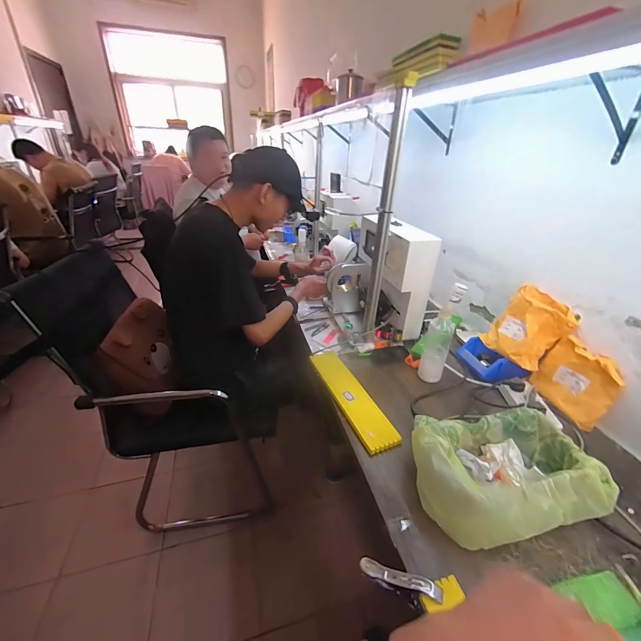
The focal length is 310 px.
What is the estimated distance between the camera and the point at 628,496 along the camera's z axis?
1.886 ft

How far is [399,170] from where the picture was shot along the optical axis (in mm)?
1235

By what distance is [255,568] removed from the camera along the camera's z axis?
40.56 inches

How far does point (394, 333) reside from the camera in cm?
98.6

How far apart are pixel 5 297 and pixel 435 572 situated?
3.137 ft

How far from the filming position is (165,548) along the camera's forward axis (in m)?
1.081

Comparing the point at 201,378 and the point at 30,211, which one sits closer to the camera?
the point at 201,378

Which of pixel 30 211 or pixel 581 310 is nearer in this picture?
pixel 581 310

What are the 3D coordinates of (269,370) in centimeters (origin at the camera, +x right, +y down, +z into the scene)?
(-18.0, 17.6, 108.4)

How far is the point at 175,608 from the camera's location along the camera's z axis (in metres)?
1.006

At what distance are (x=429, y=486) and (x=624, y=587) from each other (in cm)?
28.2

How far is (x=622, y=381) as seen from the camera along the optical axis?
642 mm

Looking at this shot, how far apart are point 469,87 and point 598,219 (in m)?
0.614

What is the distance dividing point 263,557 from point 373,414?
0.763 meters

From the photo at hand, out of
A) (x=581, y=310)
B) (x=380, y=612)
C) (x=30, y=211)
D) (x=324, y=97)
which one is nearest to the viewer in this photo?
(x=581, y=310)

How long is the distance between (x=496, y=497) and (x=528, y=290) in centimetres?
57.1

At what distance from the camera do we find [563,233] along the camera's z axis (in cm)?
87.4

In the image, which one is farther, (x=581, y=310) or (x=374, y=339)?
(x=374, y=339)

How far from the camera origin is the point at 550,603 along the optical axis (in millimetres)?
264

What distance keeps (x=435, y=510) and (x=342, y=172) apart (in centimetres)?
206.8

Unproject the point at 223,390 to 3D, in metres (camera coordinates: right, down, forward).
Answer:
(-0.276, 0.198, 0.872)

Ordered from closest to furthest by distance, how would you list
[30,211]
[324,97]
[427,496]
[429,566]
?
[429,566]
[427,496]
[324,97]
[30,211]

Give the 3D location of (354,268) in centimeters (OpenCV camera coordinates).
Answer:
(11.7, -17.8, 104.4)
